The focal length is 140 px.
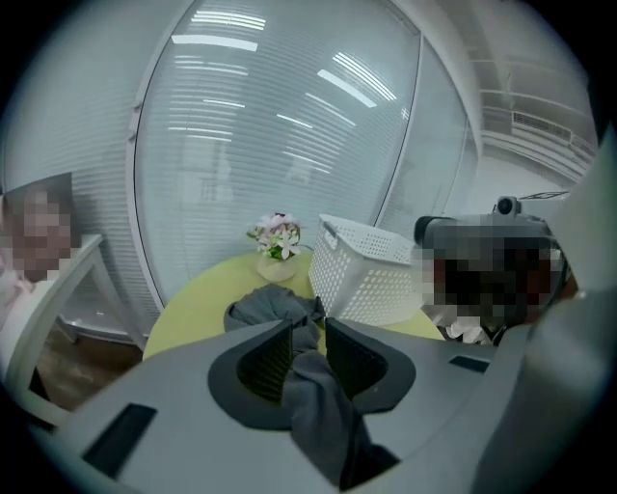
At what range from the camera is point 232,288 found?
338mm

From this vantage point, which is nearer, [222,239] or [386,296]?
[386,296]

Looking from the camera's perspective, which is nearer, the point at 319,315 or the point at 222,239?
the point at 319,315

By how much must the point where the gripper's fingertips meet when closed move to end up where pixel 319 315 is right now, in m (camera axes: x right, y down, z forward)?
(0.018, 0.094, 0.184)

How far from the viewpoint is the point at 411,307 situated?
319mm

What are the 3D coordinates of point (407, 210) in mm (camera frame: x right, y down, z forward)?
(692, -254, 882)

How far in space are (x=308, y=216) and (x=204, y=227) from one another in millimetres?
400

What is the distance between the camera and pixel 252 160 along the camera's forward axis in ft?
1.36

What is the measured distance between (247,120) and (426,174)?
113.4 centimetres

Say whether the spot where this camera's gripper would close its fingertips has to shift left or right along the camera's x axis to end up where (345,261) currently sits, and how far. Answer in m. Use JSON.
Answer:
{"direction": "right", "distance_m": 0.057}

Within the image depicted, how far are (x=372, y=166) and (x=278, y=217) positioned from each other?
0.56 m

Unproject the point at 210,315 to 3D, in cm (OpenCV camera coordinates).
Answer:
(-20.1, 14.3, 25.4)

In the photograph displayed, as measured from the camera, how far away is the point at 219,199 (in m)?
0.43

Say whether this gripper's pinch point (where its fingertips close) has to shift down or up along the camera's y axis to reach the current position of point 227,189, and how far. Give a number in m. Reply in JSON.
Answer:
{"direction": "up", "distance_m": 0.243}

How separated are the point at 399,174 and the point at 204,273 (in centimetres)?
99.6

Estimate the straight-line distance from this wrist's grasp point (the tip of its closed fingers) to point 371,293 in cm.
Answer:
18.0

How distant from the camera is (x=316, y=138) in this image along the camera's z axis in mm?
459

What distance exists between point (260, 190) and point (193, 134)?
0.28m

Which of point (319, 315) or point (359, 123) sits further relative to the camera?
point (359, 123)

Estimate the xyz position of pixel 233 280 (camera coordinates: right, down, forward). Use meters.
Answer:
(-0.200, 0.089, 0.365)

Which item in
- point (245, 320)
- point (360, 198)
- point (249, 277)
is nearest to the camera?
point (245, 320)

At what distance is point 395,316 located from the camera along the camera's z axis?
12.84 inches

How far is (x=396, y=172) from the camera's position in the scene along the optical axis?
0.66 meters

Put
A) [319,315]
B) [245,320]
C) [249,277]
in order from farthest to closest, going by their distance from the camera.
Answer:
1. [249,277]
2. [319,315]
3. [245,320]

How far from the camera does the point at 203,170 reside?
36.2cm

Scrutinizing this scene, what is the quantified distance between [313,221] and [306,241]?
100mm

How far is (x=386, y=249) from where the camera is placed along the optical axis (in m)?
0.53
